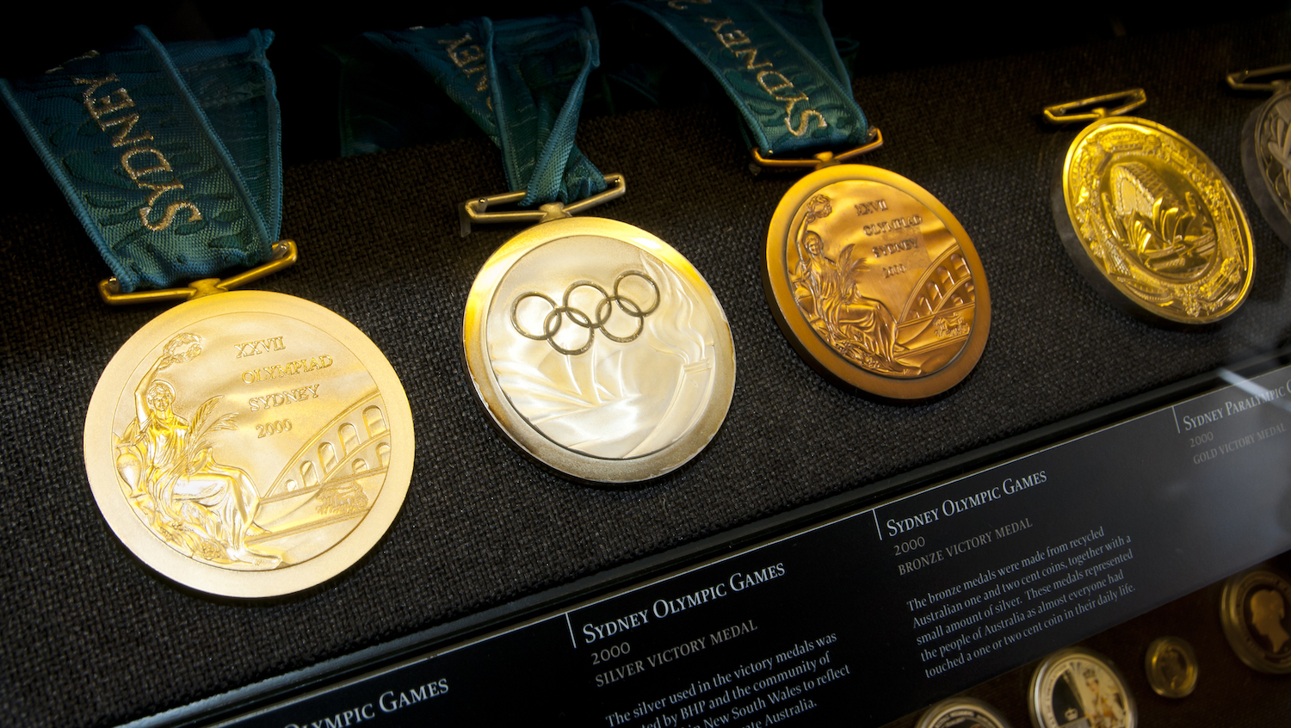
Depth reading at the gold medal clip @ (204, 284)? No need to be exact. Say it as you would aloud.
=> nineteen centimetres
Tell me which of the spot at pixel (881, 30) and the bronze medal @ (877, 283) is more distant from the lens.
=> the spot at pixel (881, 30)
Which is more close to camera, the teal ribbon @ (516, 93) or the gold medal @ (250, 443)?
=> the gold medal
